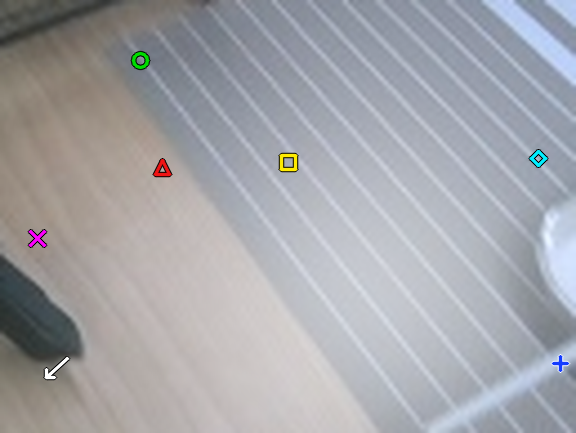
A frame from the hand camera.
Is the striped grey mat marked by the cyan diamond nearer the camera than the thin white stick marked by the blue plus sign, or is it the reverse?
I'd say the thin white stick.
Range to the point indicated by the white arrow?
Around 30.4 centimeters.
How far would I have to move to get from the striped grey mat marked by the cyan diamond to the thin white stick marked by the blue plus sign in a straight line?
10.2 centimeters or so.
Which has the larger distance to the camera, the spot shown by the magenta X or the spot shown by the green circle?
The spot shown by the green circle is further away.
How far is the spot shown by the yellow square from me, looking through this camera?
The spot shown by the yellow square sits about 36.3 centimeters away.
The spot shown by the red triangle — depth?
35.6 centimeters, roughly.
